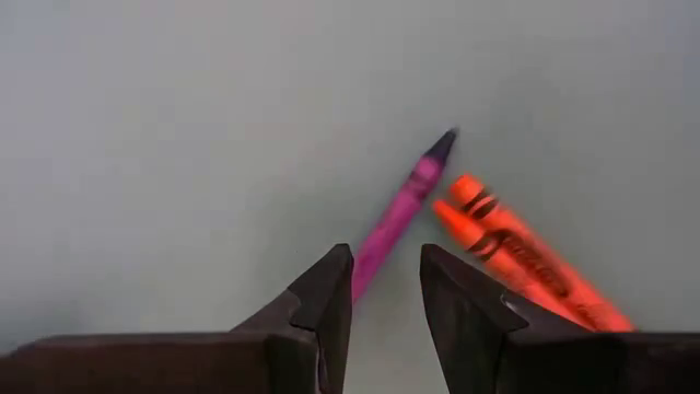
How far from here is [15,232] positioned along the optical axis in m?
0.12

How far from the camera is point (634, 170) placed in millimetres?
108

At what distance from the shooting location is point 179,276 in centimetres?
11.5

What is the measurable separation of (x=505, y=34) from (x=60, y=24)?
142 millimetres

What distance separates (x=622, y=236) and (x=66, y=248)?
180mm

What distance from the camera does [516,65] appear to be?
10.9 centimetres

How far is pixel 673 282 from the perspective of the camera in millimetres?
108

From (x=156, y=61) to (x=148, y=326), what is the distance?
87mm

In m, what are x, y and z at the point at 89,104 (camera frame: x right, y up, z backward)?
(-0.086, 0.032, -0.114)

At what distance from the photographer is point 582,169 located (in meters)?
0.11

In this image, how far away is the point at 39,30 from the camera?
114mm

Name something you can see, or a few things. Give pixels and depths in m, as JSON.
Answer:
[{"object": "purple crayon", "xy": [404, 208], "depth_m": 0.110}]

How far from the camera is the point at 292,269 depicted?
11.5 centimetres

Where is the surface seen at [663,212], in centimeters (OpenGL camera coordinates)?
(9.5, -0.4, -10.8)

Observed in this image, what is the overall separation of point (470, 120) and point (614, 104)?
4.4cm
